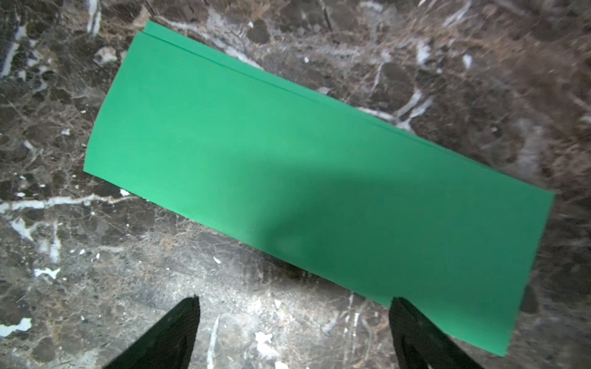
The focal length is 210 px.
* **the green paper overall length (inches):** 12.3
* **the green paper width, estimated (inches):** 4.3
* **the green paper camera range (inches):** 5.7
